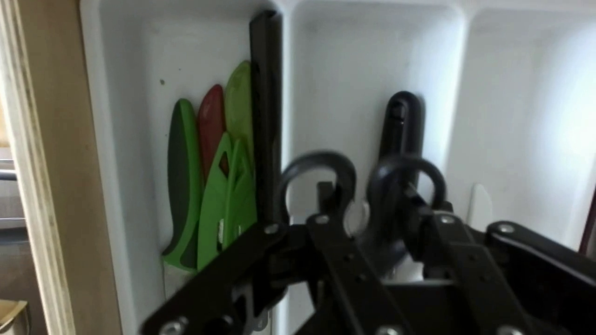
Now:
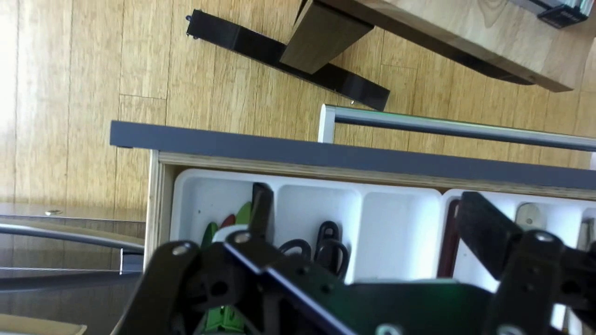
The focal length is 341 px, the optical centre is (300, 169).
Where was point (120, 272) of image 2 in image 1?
hidden
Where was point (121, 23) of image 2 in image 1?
out of view
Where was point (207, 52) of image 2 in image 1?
out of view
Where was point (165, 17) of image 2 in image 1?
out of view
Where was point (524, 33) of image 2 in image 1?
out of view
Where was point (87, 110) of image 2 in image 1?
hidden
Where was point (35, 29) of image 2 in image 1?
out of view
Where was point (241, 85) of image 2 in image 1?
out of view
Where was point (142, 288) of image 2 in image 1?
on the gripper
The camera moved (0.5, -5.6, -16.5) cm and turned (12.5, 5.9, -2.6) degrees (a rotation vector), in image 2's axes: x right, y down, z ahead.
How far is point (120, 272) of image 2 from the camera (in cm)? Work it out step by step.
In image 1: hidden, so can't triangulate
Estimated depth ≈ 65.9 cm
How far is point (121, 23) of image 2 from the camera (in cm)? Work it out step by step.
In image 1: out of view, so can't triangulate
Estimated depth ≈ 104.1 cm
